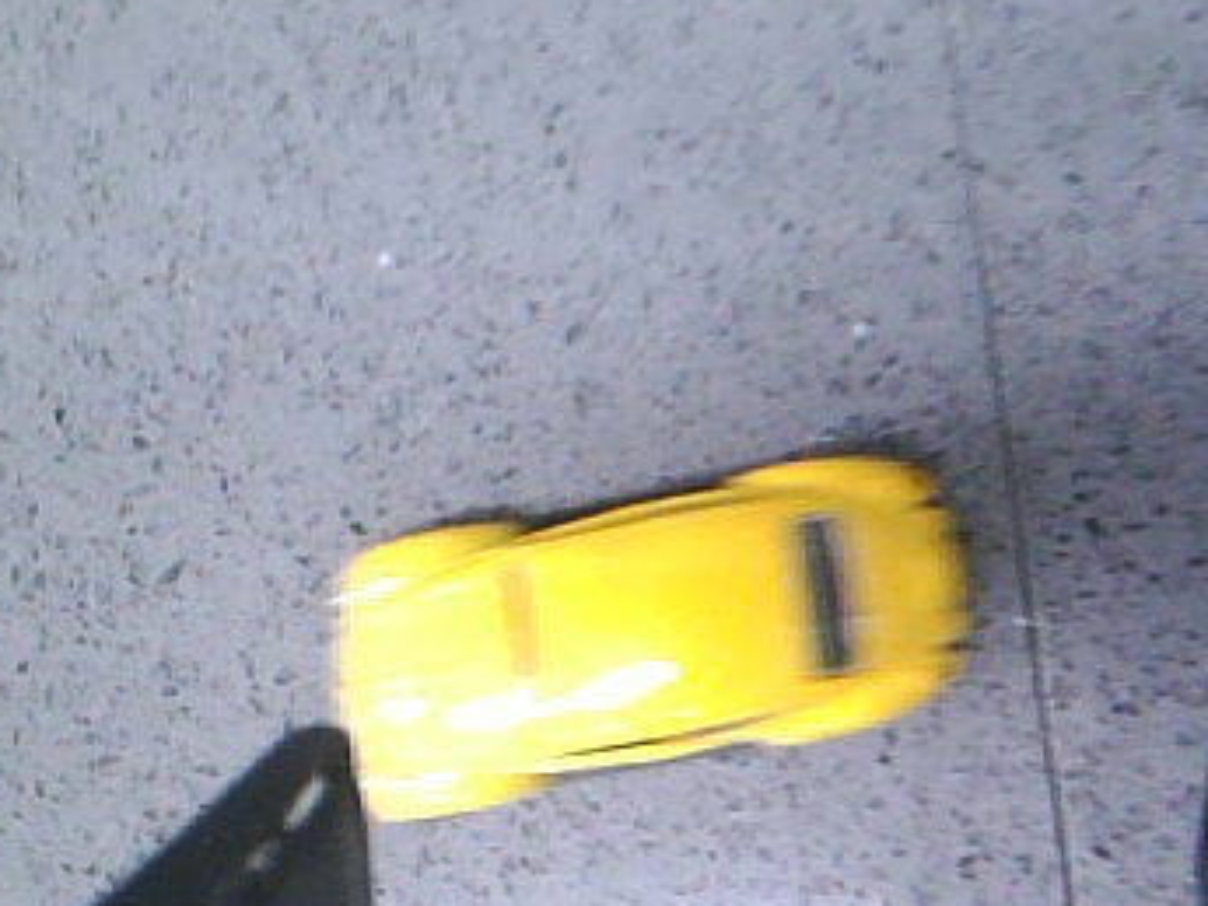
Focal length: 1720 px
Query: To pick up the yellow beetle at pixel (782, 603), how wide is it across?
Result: approx. 4.1 cm
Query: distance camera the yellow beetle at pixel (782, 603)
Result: approx. 27.6 cm
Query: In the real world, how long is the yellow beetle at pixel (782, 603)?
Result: approx. 10.6 cm
